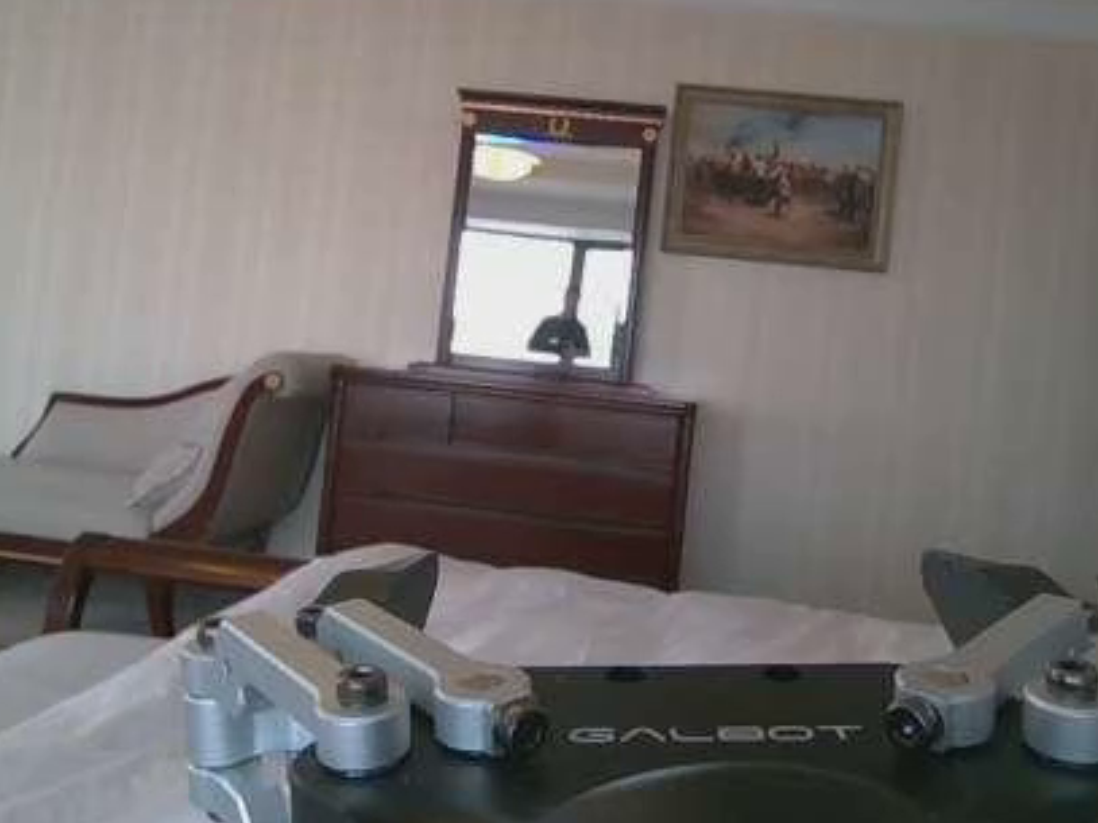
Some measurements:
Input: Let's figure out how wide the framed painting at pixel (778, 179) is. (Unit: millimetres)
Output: Something like 769 mm.
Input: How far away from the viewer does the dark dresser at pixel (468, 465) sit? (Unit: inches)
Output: I'd say 128.5 in.
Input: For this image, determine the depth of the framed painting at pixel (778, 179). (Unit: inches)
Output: That's 144.7 in.
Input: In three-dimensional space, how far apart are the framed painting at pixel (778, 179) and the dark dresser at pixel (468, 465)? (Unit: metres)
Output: 1.436 m
